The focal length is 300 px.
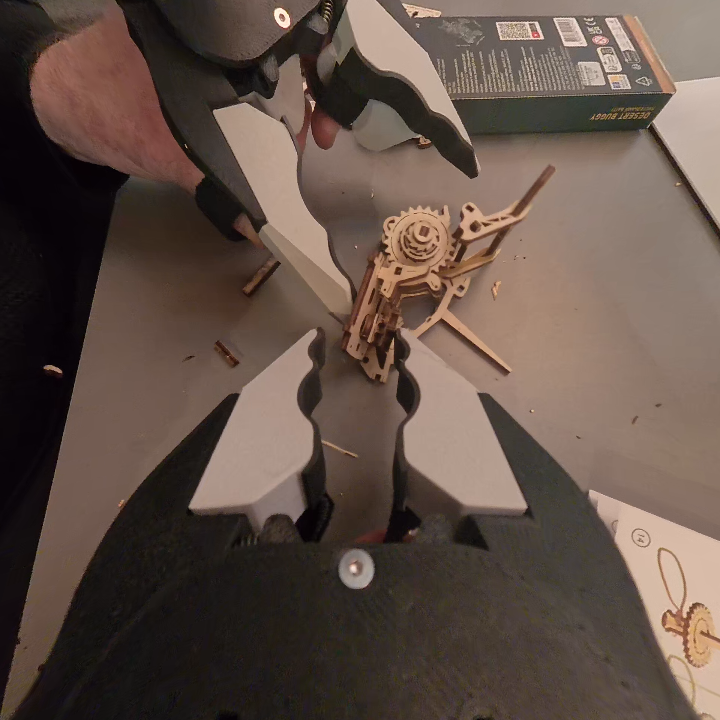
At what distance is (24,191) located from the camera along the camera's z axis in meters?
0.173

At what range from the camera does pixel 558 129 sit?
217 mm

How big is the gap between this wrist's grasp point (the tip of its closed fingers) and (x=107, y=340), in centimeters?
15.4

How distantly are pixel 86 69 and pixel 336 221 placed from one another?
130mm

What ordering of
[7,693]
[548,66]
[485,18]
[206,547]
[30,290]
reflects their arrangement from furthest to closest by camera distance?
[485,18] > [548,66] > [30,290] > [7,693] > [206,547]

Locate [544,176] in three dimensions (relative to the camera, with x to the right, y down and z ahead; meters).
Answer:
(0.086, -0.085, 0.140)

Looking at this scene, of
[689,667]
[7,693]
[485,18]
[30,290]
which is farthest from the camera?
[485,18]

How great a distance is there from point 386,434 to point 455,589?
10.8 cm

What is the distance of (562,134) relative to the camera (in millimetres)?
220

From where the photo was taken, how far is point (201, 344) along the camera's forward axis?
0.581 ft

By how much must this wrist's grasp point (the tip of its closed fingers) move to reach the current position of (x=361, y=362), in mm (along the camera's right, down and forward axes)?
(0, 16, 7)

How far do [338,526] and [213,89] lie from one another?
0.600 ft

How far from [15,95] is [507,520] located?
0.874ft

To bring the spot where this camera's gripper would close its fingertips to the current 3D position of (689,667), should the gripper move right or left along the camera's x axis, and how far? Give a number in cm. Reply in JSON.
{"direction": "right", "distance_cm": 11.3}

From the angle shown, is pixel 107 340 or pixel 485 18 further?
pixel 485 18

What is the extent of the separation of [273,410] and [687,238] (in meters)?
0.260

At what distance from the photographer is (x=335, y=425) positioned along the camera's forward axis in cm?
15.7

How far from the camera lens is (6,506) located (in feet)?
0.486

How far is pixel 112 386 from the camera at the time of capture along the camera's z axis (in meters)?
0.170

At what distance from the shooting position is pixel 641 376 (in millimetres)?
157

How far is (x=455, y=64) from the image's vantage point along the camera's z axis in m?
0.209

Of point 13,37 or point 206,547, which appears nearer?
point 206,547

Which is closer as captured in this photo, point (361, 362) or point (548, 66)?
point (361, 362)

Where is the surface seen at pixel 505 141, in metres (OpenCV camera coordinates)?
(0.106, -0.159, 0.220)

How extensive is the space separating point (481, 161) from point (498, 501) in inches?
9.26

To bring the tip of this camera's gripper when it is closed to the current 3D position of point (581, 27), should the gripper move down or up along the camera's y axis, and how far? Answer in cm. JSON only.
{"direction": "up", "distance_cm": 22.8}

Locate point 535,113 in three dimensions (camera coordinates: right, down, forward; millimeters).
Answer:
(120, -169, 206)
